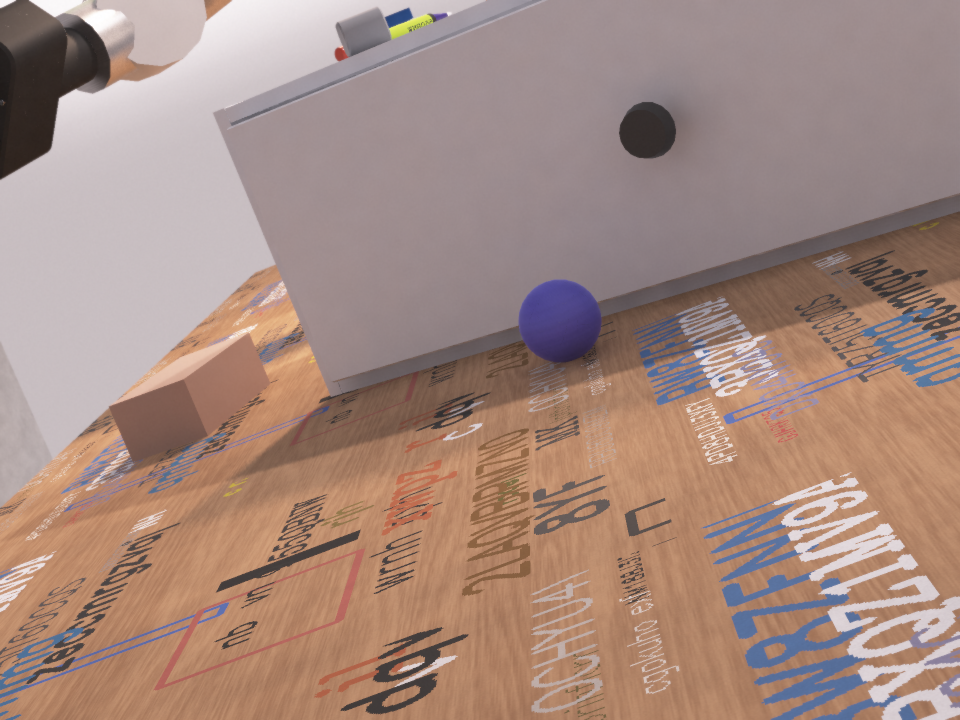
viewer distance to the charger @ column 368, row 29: 99.5 cm.
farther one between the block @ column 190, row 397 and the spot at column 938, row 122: The block @ column 190, row 397.
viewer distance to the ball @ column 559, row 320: 85.9 cm.
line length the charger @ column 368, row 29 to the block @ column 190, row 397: 25.1 cm.
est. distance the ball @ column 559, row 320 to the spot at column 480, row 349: 15.3 cm.
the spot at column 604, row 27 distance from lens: 90.2 cm.
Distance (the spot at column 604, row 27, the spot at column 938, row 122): 16.9 cm.
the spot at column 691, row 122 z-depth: 89.8 cm.
